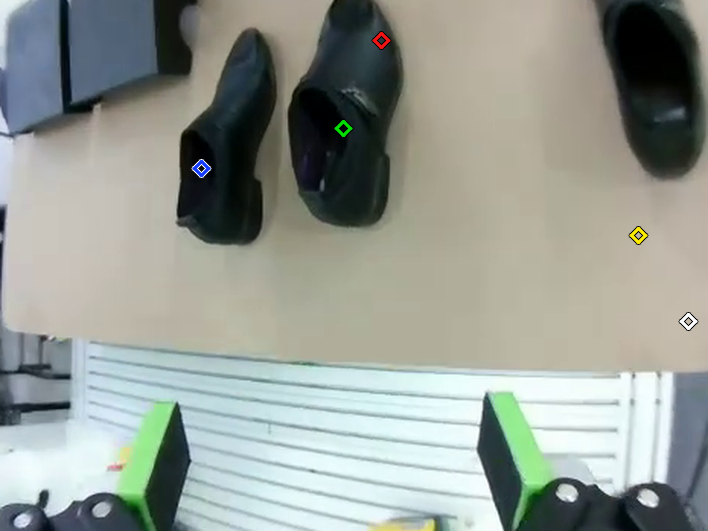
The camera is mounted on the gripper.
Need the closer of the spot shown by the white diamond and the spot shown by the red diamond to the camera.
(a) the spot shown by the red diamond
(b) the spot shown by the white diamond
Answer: (b)
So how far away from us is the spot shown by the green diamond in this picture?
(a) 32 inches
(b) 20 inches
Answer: (b)
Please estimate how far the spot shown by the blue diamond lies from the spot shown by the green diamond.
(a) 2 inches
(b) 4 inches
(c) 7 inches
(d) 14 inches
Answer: (c)
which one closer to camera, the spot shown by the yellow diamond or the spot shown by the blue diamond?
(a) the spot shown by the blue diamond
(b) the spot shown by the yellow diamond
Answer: (b)
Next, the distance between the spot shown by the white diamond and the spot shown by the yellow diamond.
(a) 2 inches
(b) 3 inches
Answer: (b)
